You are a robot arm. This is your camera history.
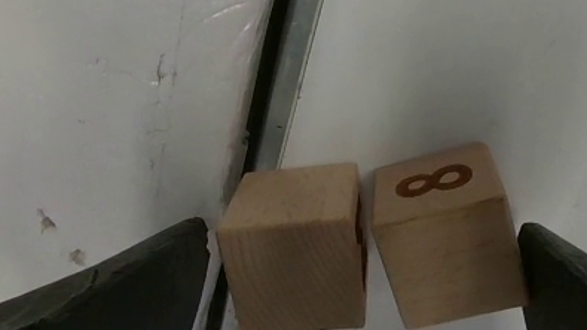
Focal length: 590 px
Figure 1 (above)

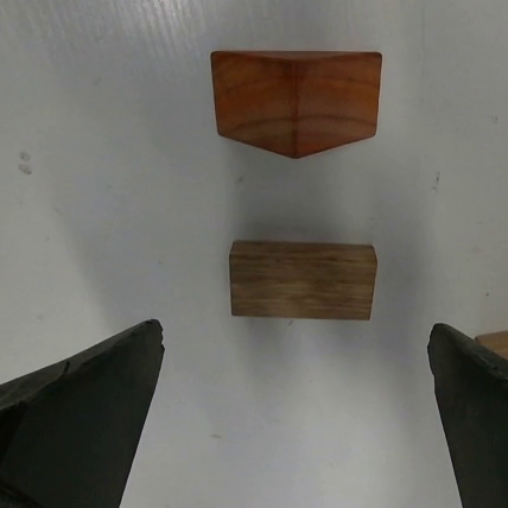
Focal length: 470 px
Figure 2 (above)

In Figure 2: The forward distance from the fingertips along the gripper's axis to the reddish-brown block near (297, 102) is 4.8 cm.
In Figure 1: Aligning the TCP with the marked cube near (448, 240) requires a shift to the right.
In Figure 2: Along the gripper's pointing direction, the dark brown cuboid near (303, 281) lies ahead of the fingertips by 3.5 cm.
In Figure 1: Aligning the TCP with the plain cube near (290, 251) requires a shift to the left.
